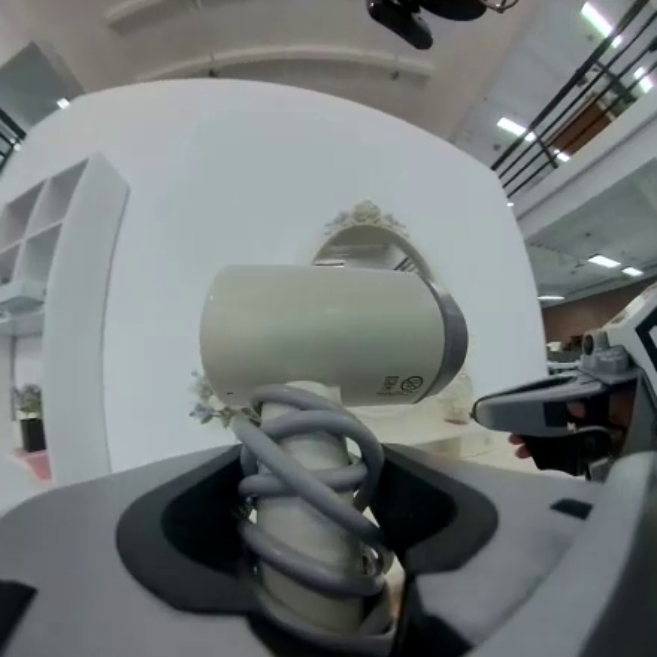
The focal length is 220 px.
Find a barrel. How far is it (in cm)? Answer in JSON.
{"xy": [326, 339], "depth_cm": 9.4}
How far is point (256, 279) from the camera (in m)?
0.101
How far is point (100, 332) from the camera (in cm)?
64.3
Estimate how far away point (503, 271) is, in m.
0.786
